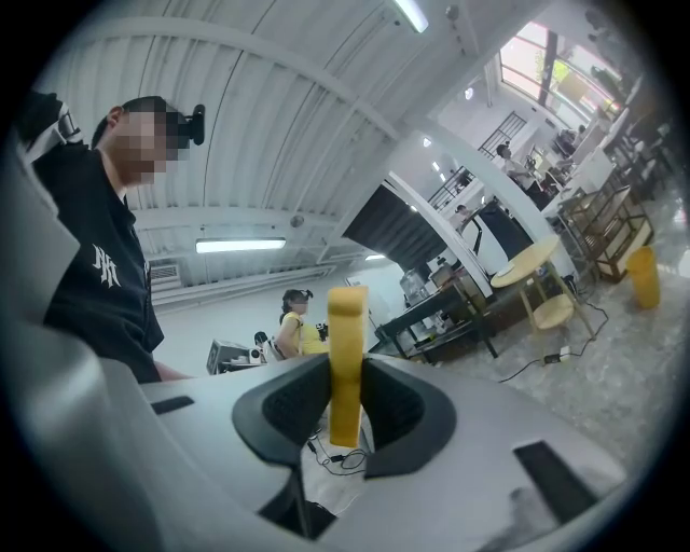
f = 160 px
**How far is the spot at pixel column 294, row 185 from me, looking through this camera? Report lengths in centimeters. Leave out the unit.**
200.0

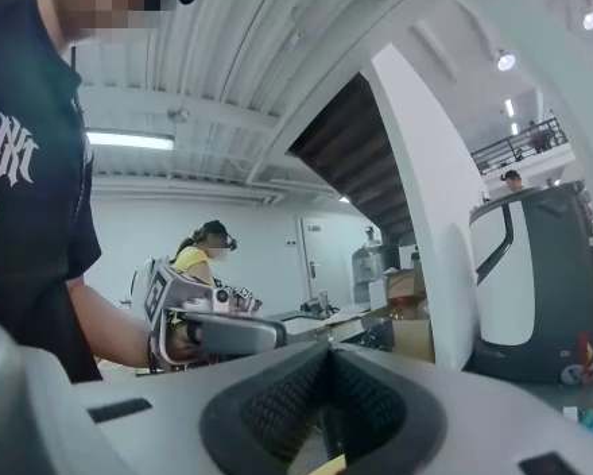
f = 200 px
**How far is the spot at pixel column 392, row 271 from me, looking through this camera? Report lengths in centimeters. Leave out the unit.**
164.9

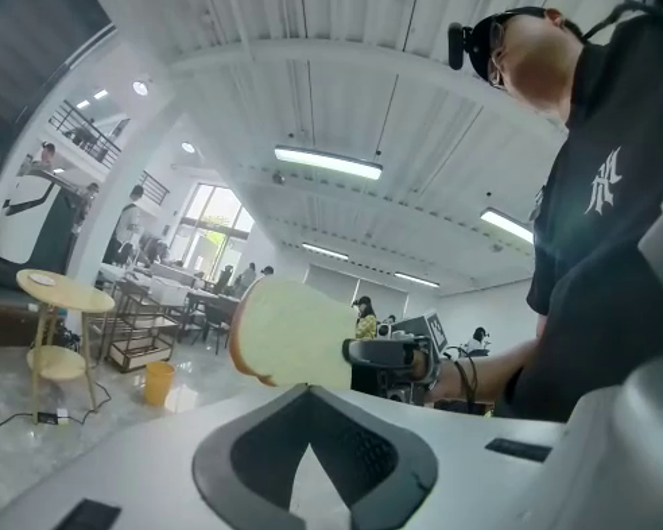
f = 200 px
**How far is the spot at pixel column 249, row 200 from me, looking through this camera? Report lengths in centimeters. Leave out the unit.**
386.3

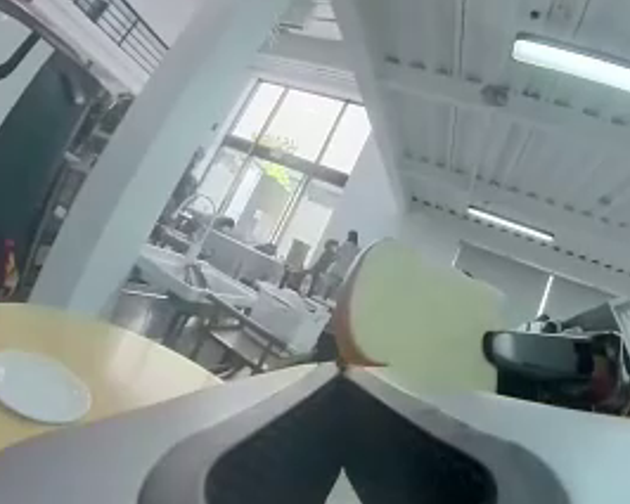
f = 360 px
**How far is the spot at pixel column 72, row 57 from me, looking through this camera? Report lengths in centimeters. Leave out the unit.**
113.0

